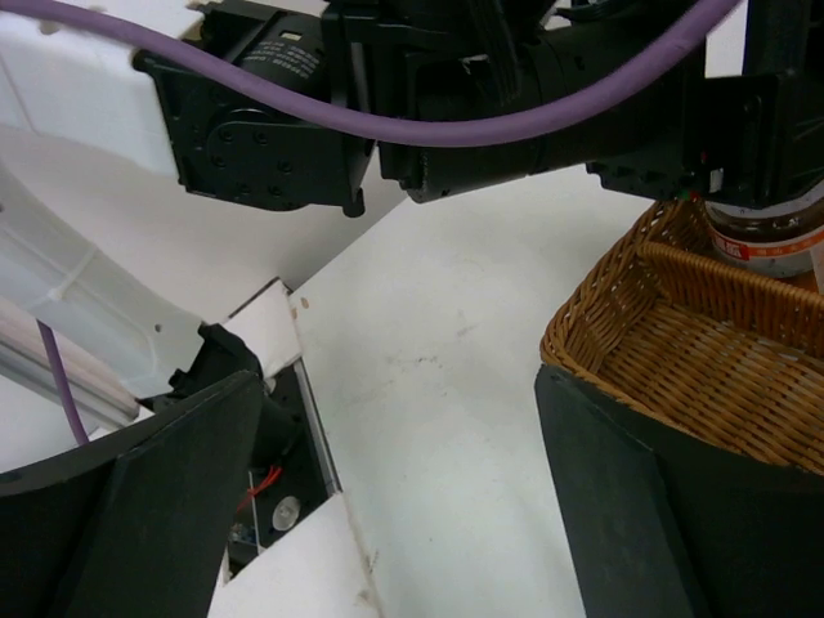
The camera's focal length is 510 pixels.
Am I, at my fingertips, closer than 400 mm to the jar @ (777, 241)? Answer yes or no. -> Yes
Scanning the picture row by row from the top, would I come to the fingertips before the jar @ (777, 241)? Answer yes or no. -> No
